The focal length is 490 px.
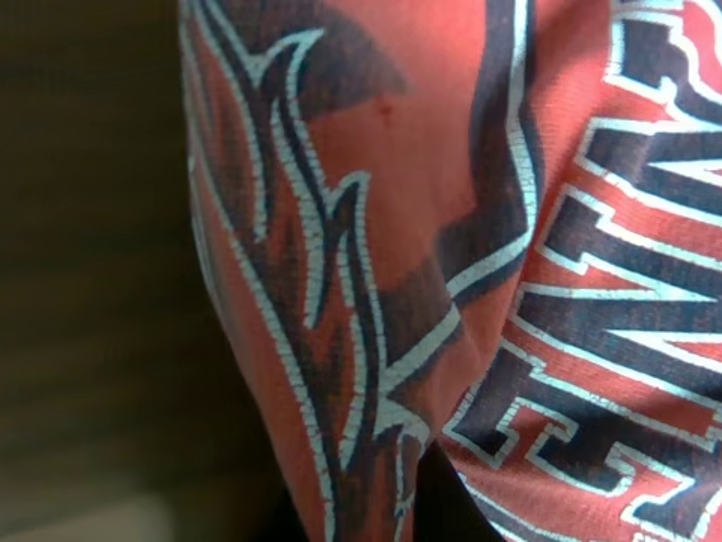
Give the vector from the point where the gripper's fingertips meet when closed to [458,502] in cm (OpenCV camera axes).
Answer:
(1.0, -0.5, -3.4)

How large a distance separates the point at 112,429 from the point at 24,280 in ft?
0.113

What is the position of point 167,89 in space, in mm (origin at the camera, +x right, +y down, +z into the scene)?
(-38, -35, 96)

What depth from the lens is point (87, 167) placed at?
0.313 ft

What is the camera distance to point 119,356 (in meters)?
0.101

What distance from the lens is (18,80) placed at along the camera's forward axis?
0.300ft

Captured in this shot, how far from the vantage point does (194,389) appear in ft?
0.343

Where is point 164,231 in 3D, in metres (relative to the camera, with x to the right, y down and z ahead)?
(-0.039, -0.008, 0.099)

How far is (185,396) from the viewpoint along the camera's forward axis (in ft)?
0.342

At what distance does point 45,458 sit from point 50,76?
0.075 m

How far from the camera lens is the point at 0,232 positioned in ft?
0.307

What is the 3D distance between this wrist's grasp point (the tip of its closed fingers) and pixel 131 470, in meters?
0.052

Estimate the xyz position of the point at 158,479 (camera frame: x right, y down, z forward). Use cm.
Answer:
(-4.3, 4.5, 10.5)

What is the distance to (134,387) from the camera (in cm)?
10.2

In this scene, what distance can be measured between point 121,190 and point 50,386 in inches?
1.64

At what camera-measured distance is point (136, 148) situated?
0.317ft

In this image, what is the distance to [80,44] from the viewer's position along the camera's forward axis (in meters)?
0.093

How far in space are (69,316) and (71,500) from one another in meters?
0.038

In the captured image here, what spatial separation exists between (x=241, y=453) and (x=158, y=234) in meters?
0.051
